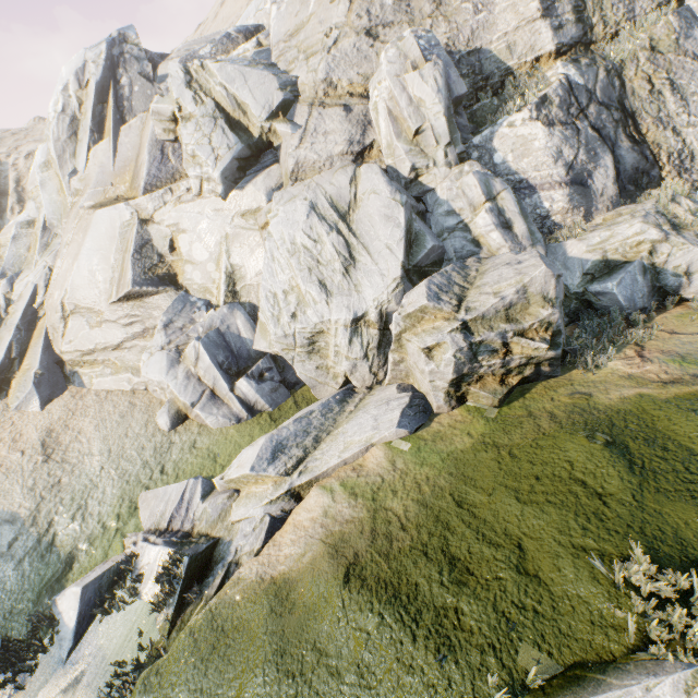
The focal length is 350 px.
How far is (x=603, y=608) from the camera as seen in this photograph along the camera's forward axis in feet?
12.2

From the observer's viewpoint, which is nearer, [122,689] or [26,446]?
[122,689]

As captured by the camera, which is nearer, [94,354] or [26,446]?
[26,446]

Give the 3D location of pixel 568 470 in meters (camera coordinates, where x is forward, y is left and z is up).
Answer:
(5.31, -3.35, -1.85)

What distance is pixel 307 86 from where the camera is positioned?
12039 mm

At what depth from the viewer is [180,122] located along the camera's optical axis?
13.3m

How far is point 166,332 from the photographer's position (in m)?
11.4

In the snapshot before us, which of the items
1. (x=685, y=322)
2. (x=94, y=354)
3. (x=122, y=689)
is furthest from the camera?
(x=94, y=354)

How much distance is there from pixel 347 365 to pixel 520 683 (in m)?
6.46

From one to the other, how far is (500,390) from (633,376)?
7.76 feet

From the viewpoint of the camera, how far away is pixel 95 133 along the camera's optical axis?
50.3ft

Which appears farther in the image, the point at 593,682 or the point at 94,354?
the point at 94,354

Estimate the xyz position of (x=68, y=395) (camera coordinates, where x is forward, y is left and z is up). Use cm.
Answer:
(1248, 1005, -166)

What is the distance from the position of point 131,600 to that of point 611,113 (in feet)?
55.0

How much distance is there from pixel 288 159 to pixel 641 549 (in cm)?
1254

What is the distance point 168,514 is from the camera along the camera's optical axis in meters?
8.16

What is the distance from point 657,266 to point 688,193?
2688 mm

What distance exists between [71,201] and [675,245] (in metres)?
21.7

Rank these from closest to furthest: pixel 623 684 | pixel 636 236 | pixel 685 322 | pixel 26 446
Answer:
pixel 623 684
pixel 685 322
pixel 636 236
pixel 26 446

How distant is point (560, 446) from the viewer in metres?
5.70

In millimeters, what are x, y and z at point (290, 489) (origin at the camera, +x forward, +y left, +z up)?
(7344, 1228, -2949)

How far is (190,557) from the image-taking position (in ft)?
22.0

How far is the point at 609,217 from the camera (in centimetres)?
896
